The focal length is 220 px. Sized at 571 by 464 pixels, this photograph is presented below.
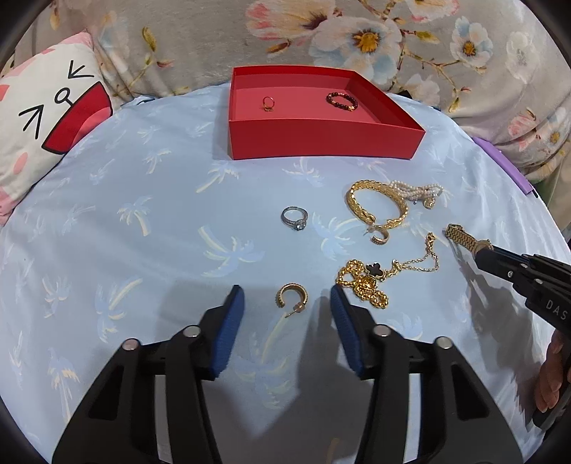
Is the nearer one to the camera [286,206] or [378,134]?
[286,206]

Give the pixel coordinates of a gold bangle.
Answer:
[375,211]

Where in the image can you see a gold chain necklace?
[371,282]

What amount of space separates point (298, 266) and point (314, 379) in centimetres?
7.3

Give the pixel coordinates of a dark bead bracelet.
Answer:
(342,101)

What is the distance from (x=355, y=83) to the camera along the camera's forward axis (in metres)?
0.348

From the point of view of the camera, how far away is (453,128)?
37.8cm

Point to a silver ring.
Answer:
(294, 218)

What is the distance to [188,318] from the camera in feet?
0.368

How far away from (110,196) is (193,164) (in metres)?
0.100

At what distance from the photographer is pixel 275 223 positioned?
0.546ft

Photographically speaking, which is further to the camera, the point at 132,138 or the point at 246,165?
the point at 132,138

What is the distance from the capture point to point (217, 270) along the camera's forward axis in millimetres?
136

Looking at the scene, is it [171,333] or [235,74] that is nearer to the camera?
[171,333]

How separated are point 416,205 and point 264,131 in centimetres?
17.2

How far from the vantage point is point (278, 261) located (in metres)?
0.145

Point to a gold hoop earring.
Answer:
[292, 298]

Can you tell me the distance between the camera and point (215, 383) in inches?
3.55

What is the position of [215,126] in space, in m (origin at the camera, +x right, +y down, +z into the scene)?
(-0.099, -0.149, 0.274)

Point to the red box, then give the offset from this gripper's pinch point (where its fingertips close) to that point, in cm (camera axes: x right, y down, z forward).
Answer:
(321, 143), offset (3.9, -13.0, 9.0)

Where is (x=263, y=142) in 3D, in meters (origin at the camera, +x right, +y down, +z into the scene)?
(-0.023, -0.091, 0.209)

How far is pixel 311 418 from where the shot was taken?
0.266 ft

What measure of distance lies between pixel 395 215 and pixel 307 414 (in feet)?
0.571
